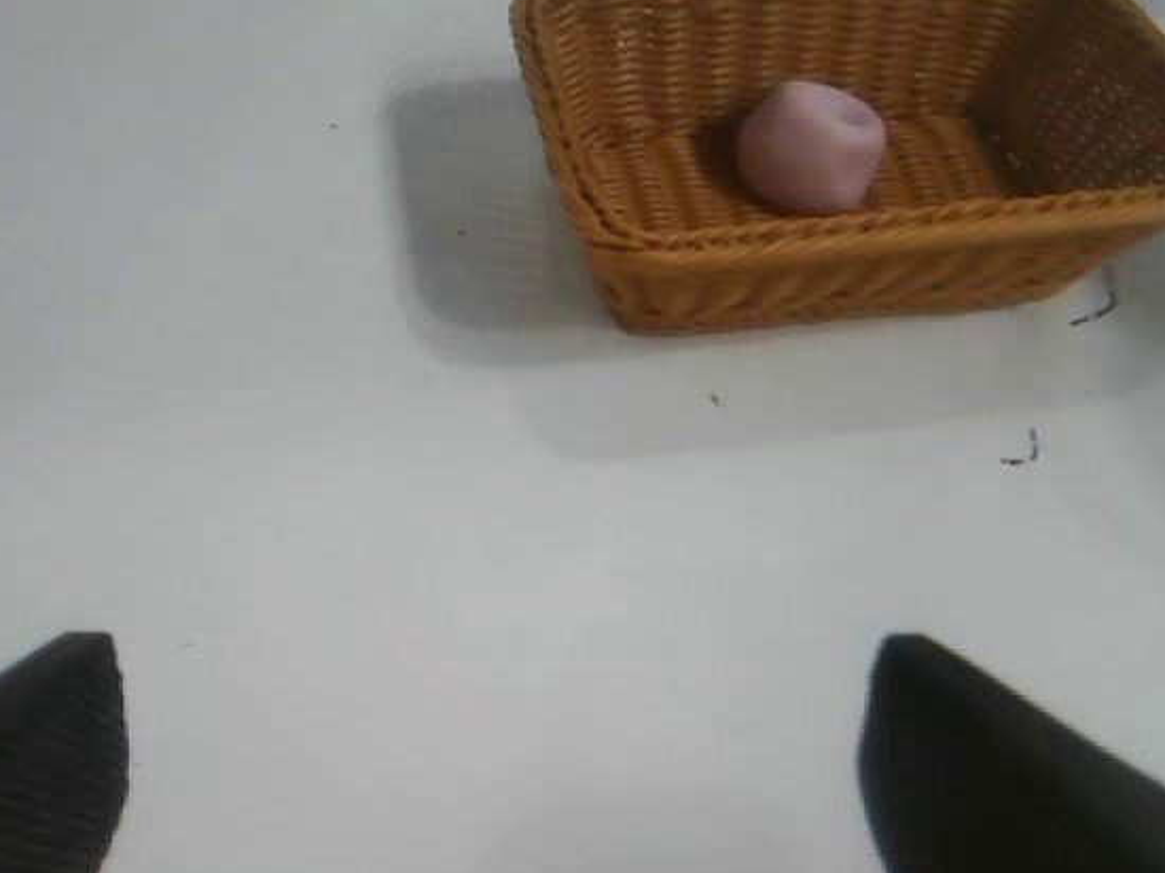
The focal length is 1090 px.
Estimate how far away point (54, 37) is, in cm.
54.1
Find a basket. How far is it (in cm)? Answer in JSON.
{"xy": [833, 238], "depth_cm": 36.6}
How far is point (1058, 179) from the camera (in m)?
0.47
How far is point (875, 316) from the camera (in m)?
0.45
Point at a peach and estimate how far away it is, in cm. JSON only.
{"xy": [810, 145], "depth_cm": 45.0}
